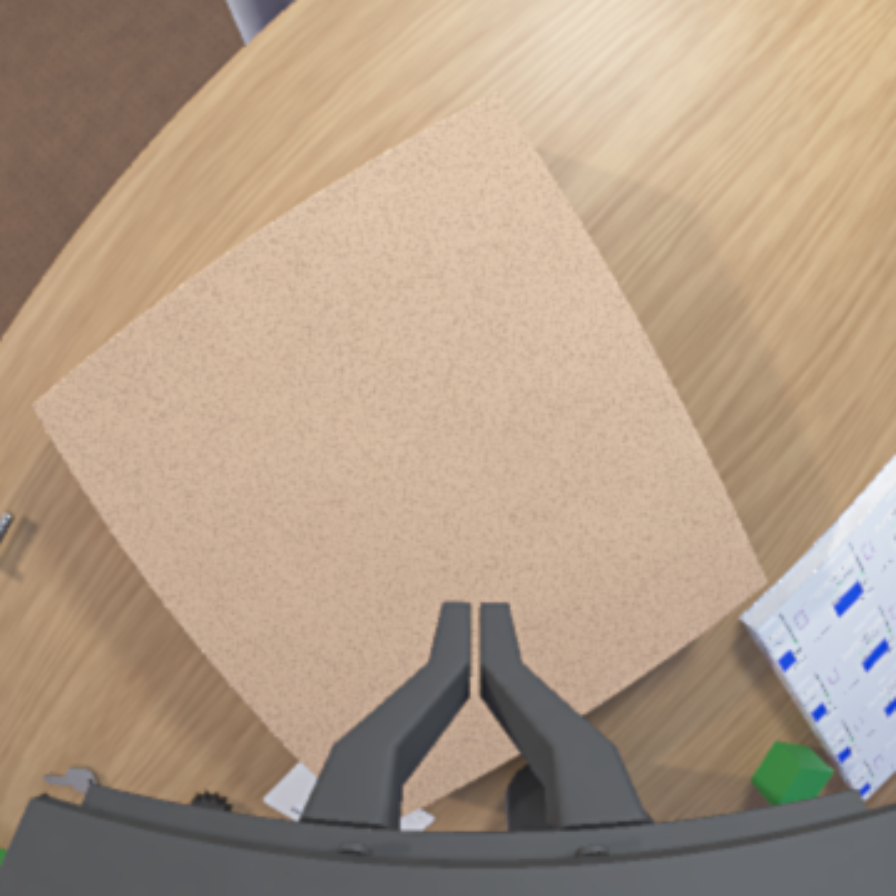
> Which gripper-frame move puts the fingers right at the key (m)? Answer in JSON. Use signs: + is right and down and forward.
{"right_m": -0.235, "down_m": 0.219, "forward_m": 0.050}
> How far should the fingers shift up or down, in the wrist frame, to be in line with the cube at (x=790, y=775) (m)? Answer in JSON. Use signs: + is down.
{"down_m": 0.249}
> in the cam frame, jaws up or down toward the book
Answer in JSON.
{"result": "down"}
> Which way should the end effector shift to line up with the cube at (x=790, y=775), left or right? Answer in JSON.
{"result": "right"}
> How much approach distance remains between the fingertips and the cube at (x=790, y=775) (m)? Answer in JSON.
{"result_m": 0.083}
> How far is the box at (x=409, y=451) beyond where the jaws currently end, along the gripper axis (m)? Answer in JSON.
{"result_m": 0.110}
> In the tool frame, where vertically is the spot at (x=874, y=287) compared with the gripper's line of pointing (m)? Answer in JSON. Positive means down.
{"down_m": -0.019}
